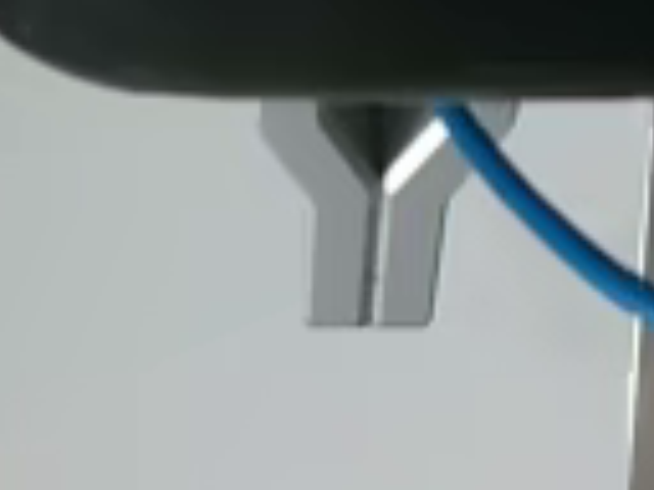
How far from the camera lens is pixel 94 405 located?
43.9cm

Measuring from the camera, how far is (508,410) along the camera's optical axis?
15.59 inches

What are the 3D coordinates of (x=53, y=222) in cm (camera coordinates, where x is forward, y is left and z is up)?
(47.1, 8.4, 0.7)

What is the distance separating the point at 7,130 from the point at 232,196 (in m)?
0.089

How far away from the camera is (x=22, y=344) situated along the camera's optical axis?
1.499 ft

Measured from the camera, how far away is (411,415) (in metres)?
0.404

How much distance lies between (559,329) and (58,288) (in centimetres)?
15.2

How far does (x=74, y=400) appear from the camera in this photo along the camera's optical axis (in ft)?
1.451

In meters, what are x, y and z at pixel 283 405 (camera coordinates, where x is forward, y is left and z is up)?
(0.419, 0.012, -0.043)

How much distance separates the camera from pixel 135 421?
0.433 meters

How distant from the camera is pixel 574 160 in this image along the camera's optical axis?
423mm

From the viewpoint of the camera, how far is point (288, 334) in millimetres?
428

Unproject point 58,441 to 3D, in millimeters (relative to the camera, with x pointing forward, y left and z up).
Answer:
(439, 76, -56)

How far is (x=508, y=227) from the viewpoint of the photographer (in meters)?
0.417
